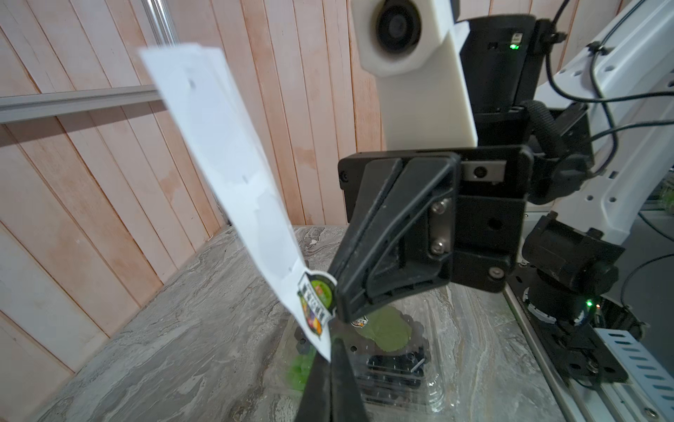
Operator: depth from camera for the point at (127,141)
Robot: About 0.51 metres.
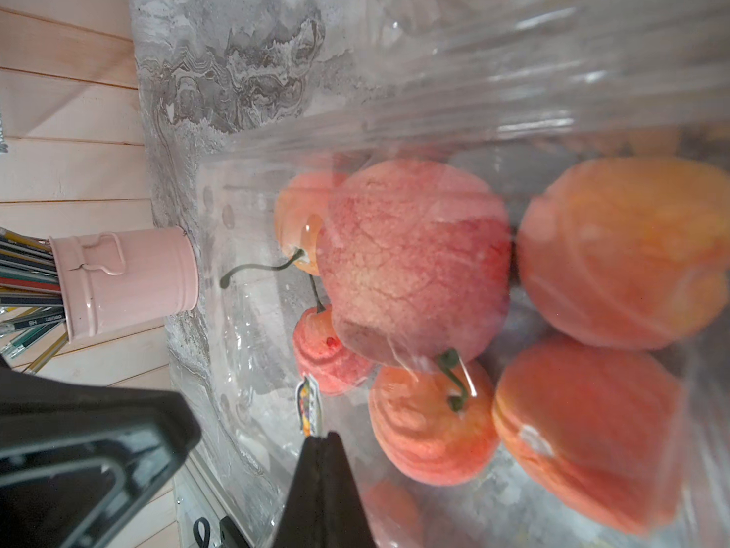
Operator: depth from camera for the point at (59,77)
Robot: About 0.35 metres.
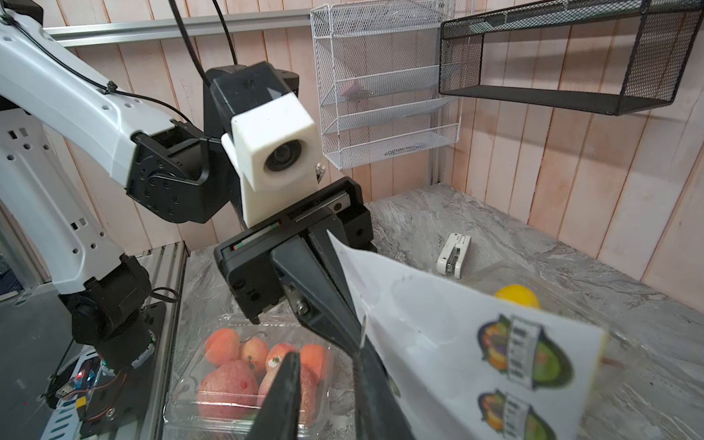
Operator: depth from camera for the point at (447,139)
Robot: About 0.74 metres.
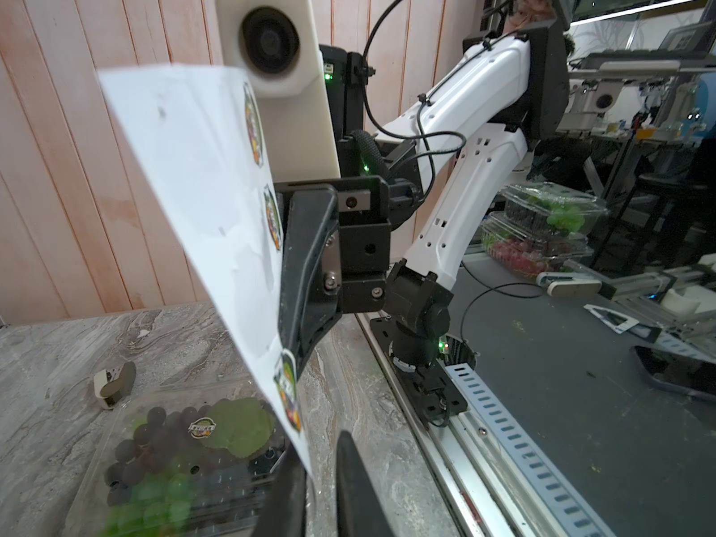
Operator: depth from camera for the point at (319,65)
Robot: About 0.12 metres.
